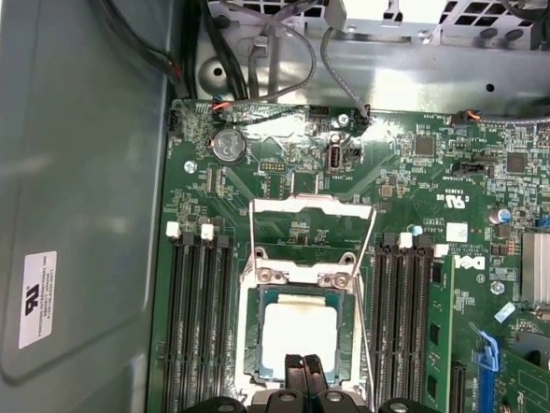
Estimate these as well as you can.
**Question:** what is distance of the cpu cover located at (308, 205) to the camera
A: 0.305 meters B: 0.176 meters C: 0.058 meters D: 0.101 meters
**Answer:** B

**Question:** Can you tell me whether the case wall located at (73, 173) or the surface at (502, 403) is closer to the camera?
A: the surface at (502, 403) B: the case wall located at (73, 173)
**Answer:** B

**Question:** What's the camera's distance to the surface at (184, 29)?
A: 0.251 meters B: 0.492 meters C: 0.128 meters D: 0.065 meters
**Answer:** A

